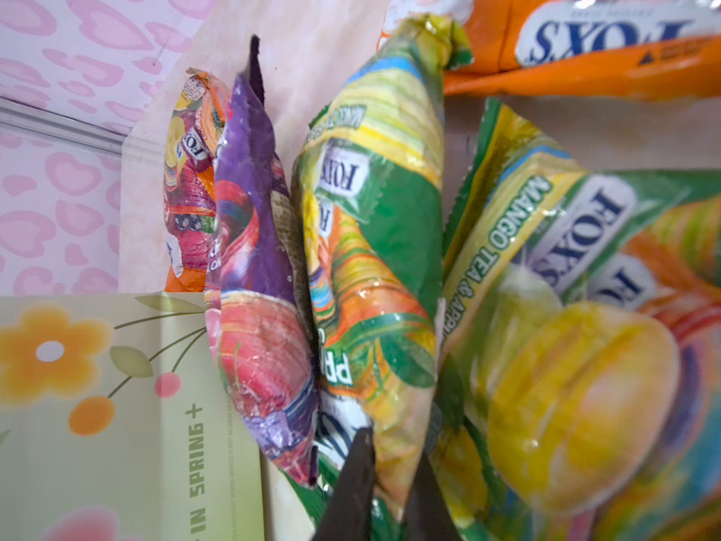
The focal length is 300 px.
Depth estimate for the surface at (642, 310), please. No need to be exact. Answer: approximately 0.06 metres
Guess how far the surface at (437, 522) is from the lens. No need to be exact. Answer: approximately 0.06 metres
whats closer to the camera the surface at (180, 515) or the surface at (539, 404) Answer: the surface at (539, 404)
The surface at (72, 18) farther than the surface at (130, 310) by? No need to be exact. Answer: approximately 0.21 metres
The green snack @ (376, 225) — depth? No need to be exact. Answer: approximately 0.07 metres
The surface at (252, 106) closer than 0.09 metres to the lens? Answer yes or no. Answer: no
